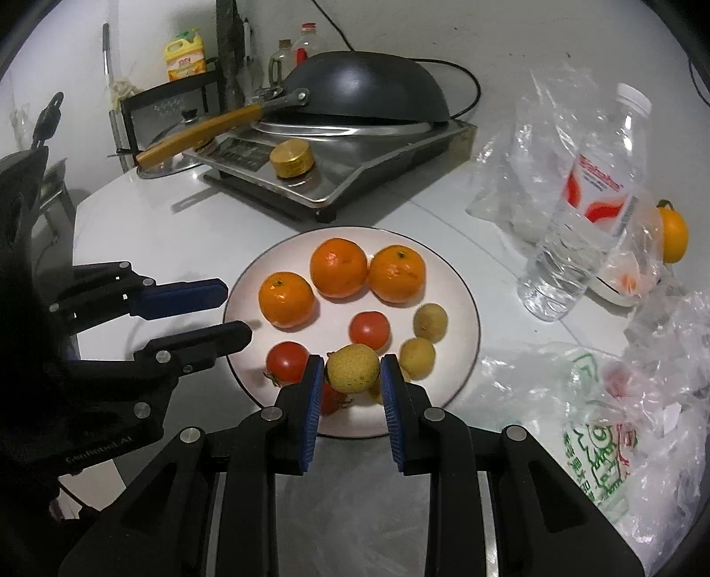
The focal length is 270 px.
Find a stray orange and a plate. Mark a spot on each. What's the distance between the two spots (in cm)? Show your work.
Stray orange: at (287, 299), depth ≈ 17.6 cm
Plate: at (457, 351), depth ≈ 17.0 cm
Offset across the image ≈ 11.8 cm
Depth offset = 17.6 - 17.0 = 0.6 cm
Distance = √(offset across the image² + depth offset²) = √(11.8² + 0.6²) = 11.8 cm
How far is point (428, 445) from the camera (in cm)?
6.8
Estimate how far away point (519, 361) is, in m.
0.171
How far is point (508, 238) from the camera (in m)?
0.300
